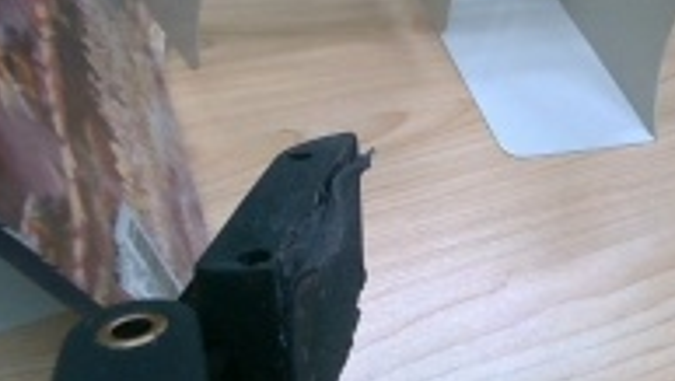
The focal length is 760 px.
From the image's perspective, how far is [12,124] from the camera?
176 mm

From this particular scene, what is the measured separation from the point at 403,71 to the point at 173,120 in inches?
4.31

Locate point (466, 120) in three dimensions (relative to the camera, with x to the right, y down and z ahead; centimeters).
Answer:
(6.0, -3.2, 34.3)

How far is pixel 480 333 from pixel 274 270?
0.21 m

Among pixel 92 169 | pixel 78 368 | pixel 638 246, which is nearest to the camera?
pixel 78 368

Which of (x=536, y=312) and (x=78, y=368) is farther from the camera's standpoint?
(x=536, y=312)

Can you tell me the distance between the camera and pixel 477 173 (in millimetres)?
323

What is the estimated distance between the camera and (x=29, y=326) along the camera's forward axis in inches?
9.97

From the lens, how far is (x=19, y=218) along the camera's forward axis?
163mm

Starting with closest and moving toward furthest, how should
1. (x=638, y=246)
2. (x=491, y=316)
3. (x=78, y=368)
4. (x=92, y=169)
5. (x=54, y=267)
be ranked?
(x=78, y=368) → (x=54, y=267) → (x=92, y=169) → (x=491, y=316) → (x=638, y=246)

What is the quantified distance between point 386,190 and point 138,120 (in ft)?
0.32

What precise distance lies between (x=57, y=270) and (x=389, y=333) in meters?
0.13

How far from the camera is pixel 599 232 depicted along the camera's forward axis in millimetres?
311

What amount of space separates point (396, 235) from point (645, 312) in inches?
4.05

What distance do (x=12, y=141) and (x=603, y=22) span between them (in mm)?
304

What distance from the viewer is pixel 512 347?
0.27m

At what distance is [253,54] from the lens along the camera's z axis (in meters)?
0.35

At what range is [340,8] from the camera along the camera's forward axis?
0.38 m

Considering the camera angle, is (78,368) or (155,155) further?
(155,155)

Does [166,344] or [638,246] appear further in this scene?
[638,246]

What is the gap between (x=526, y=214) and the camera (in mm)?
311

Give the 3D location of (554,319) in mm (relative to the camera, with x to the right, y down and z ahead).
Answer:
(82, 49, 279)

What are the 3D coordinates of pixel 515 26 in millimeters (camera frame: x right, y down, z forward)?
(96, -89, 397)
